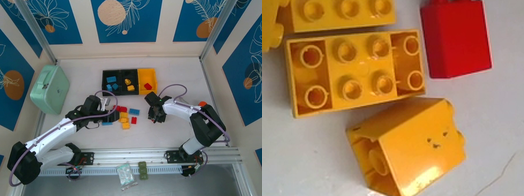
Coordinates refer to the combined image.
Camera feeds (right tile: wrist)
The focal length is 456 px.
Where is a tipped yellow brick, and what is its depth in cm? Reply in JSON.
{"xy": [406, 147], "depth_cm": 19.4}
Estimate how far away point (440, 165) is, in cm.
20.4
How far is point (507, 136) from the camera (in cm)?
27.4
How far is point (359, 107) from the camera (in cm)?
21.5
